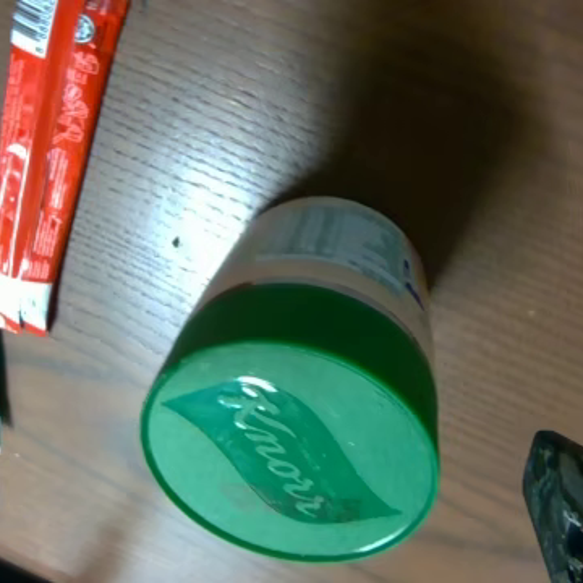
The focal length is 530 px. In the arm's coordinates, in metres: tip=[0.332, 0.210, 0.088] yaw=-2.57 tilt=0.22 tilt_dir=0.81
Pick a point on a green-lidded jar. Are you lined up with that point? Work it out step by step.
Green-lidded jar: pixel (290, 442)
Where the gripper would land: (267, 421)
Error right in the image ≈ 0.005 m
Error up in the image ≈ -0.005 m
Image right, in the arm's axes = (cos(yaw), sin(yaw)) = (cos(-2.57), sin(-2.57)) = (-0.841, -0.541)
Image up, in the arm's axes = (-sin(yaw), cos(yaw)) = (0.541, -0.841)
Move = error right * image right + error up * image up = 0.005 * (-0.841, -0.541) + (-0.005) * (0.541, -0.841) = (-0.007, 0.001) m
New position = tip + move = (0.332, 0.210) + (-0.007, 0.001) = (0.325, 0.211) m
Length of the move = sqrt((-0.007)^2 + 0.001^2) = 0.007 m
Lined up (within 0.02 m)? 0.007 < 0.02, so yes
